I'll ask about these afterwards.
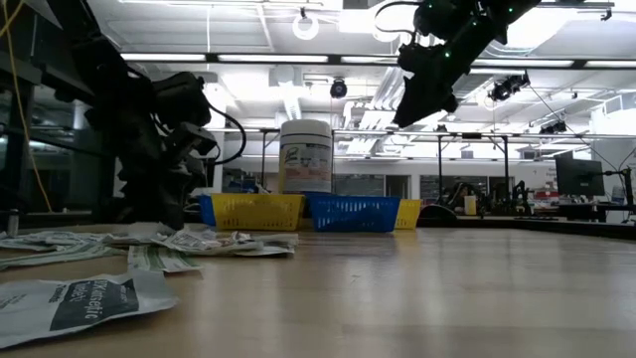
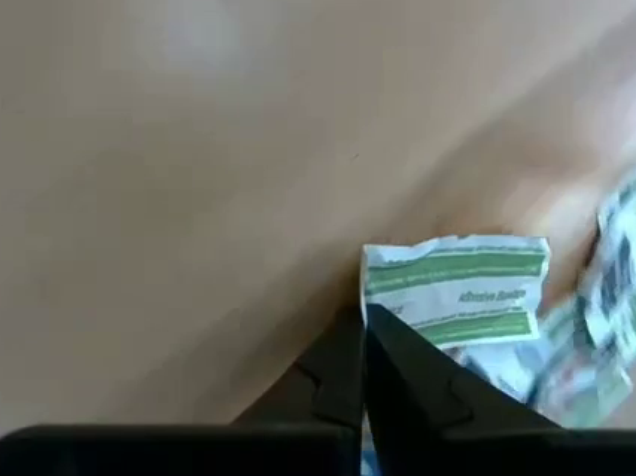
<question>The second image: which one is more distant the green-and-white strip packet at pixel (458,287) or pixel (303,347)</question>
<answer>The green-and-white strip packet at pixel (458,287)</answer>
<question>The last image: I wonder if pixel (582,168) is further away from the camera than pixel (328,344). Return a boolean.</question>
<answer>True</answer>
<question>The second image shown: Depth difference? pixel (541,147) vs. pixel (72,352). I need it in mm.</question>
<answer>62 mm</answer>
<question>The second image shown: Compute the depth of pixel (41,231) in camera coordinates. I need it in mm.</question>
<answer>64 mm</answer>
